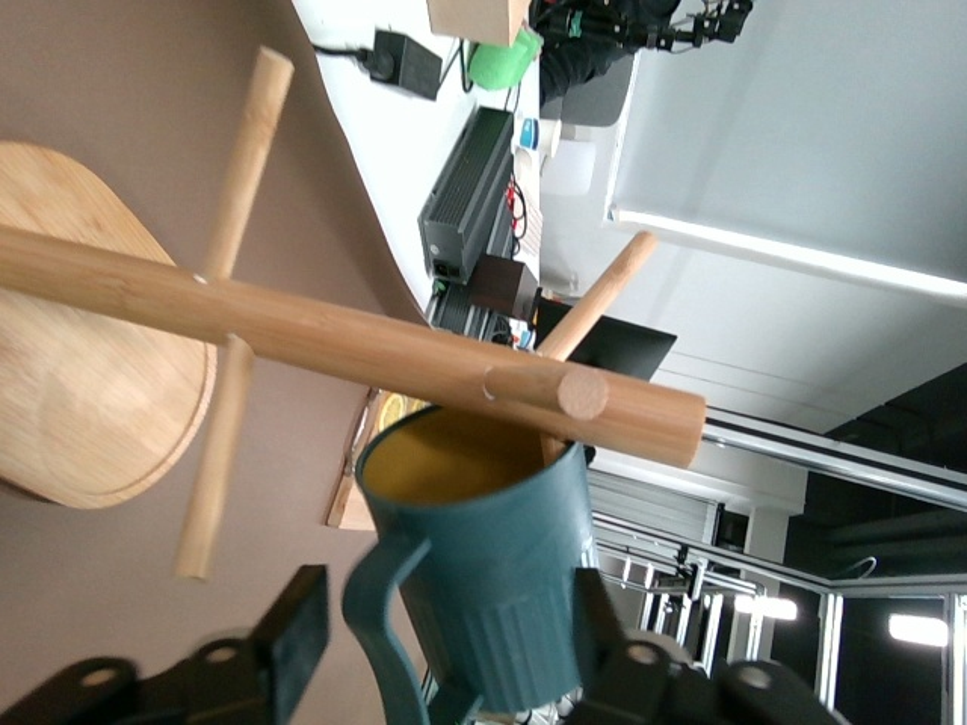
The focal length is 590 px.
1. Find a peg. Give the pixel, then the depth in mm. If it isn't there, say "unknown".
(580, 393), 178 mm
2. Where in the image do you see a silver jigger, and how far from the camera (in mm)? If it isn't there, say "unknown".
unknown
